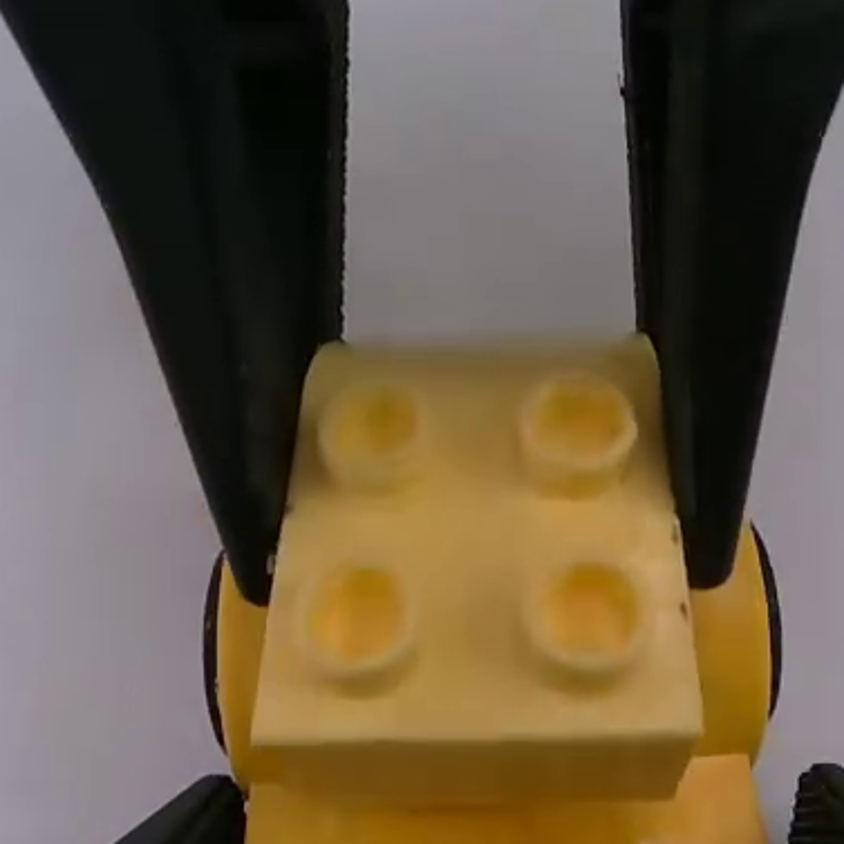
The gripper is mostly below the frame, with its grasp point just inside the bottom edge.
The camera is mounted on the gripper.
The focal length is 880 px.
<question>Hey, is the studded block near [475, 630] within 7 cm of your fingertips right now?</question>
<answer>yep</answer>
